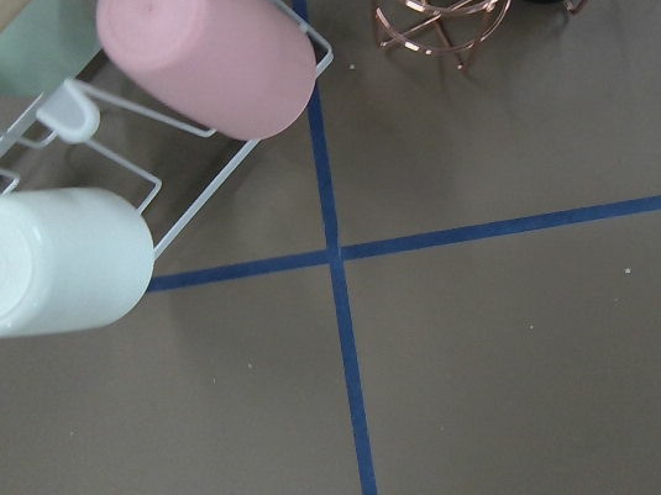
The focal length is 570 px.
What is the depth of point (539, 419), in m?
0.39
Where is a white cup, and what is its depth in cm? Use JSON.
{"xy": [75, 245], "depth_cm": 25.0}
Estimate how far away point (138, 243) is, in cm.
29.8
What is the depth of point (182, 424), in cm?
38.3
